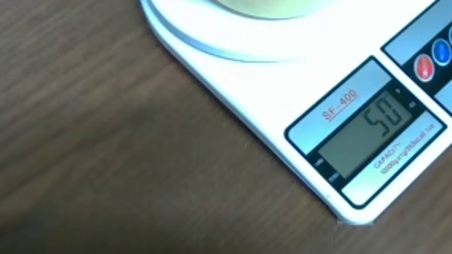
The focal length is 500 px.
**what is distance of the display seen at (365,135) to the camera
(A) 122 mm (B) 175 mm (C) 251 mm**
(C)

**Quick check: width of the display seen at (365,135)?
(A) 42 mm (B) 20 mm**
(B)

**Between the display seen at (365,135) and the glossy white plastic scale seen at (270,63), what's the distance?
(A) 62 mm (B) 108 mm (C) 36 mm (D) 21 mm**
(A)

